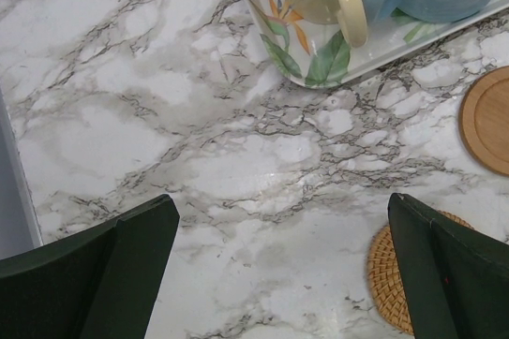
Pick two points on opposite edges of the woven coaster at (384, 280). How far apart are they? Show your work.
Actual span ≈ 6.9 cm
Edges: (375, 238), (395, 326)
Span in pixels = √((395 − 375)² + (326 − 238)²) = 90 px
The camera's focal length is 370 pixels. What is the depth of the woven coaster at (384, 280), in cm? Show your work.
Depth = focal length × actual span ÷ span in pixels = 370 × 6.9 ÷ 90 = 28.4 cm
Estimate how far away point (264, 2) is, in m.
0.323
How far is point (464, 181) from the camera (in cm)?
29.4
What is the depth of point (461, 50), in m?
0.303
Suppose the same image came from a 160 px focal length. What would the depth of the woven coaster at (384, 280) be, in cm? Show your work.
Depth = focal length × actual span ÷ span in pixels = 160 × 6.9 ÷ 90 = 12.3 cm
